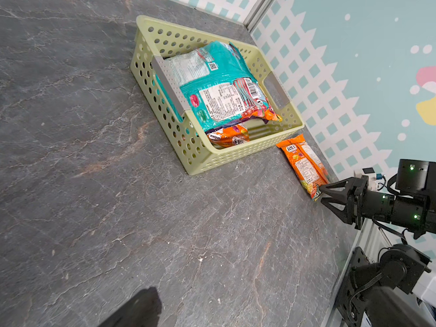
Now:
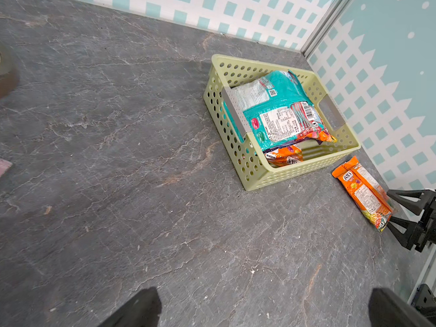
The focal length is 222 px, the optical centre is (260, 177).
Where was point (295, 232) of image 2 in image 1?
[244, 214]
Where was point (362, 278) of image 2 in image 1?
[307, 250]
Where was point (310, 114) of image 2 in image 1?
[254, 92]
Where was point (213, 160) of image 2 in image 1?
[148, 143]
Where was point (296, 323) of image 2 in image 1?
[248, 302]
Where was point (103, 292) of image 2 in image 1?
[3, 314]
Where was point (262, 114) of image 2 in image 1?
[201, 91]
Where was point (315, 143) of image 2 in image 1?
[261, 122]
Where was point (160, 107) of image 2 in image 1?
[71, 77]
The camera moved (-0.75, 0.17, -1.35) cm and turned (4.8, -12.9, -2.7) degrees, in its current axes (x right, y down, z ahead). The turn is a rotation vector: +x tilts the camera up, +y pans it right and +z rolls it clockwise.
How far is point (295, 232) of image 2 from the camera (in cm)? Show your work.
Match in image 1: (244, 214)
Lens distortion: small
With the camera's turn undone = (244, 214) rotated by (-4.8, 12.9, 2.7) degrees = (292, 234)
Parallax in x = 292 - 295 = -3 px, too small to triangulate
Depth by eye ~ 38.6 cm
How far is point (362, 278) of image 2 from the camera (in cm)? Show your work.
Match in image 1: (307, 250)
Lens distortion: small, but non-square pixels can throw off triangulation
Depth by eye ~ 42.0 cm
